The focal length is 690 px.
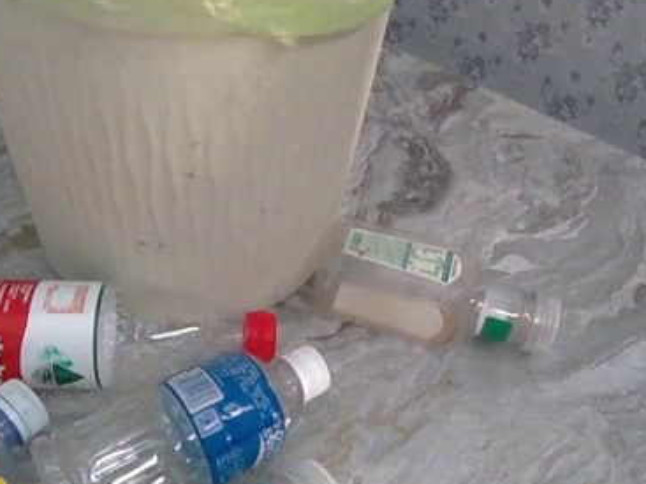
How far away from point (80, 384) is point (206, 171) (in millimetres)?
145

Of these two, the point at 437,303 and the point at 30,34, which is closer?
the point at 30,34

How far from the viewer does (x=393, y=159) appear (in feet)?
2.046

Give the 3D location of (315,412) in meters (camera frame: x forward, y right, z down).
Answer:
(0.427, -0.004, 0.106)

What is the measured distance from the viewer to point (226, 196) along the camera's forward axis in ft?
1.253

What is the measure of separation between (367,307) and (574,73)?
1.435 ft

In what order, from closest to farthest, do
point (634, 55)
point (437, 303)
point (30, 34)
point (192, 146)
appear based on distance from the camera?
point (30, 34) < point (192, 146) < point (437, 303) < point (634, 55)

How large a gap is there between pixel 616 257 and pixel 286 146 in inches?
12.98

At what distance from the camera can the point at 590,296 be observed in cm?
52.6

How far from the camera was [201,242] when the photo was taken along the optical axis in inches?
15.90

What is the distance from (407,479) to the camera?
1.313 feet

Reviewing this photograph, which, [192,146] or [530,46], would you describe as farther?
[530,46]

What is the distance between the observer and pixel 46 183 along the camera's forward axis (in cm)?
39.9

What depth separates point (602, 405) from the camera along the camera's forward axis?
453mm

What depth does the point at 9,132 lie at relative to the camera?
0.394m

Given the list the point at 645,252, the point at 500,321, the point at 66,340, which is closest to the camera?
the point at 66,340

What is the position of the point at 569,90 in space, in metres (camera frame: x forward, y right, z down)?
(0.762, 0.275, -0.169)

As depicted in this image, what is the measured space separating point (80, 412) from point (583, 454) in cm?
31.0

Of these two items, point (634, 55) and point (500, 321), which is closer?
point (500, 321)

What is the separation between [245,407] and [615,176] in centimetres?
45.2

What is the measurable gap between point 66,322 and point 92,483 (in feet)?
0.325

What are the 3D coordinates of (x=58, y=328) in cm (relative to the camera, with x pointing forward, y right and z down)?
(38.1, -14.4, 4.7)

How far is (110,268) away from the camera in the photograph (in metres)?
0.431
